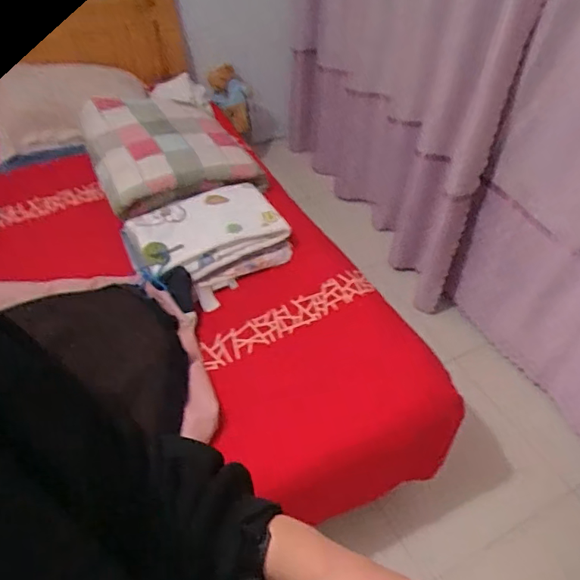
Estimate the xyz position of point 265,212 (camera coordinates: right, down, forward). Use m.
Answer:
(-0.081, -0.257, 1.691)

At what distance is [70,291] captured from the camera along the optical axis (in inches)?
59.29

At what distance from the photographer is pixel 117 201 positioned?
1777 mm

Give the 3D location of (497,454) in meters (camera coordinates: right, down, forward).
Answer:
(0.702, 0.556, 1.725)

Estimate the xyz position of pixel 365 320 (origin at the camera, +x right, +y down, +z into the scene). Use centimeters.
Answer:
(22.4, 9.1, 151.9)

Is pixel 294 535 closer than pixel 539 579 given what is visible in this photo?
Yes

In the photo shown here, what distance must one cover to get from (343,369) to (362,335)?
0.119 meters

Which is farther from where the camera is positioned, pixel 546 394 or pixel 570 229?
pixel 546 394

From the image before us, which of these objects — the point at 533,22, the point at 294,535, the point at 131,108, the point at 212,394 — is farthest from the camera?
the point at 131,108

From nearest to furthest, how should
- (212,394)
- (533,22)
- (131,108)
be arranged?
(212,394), (533,22), (131,108)

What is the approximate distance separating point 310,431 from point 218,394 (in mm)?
282

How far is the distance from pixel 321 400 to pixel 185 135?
99.7 cm

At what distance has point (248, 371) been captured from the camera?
1.460 metres

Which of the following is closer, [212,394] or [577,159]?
[212,394]

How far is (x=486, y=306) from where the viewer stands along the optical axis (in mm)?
2078

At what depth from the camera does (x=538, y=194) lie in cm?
169.8

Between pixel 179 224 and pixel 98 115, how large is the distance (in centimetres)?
55.9

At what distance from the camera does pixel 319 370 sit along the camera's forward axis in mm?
1450

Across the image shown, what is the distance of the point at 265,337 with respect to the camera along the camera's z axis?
1.517 meters

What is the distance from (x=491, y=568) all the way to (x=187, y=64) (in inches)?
87.05

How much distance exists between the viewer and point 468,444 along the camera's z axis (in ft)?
5.850

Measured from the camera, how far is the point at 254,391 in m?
1.452

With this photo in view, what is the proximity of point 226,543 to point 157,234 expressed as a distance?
1.242m
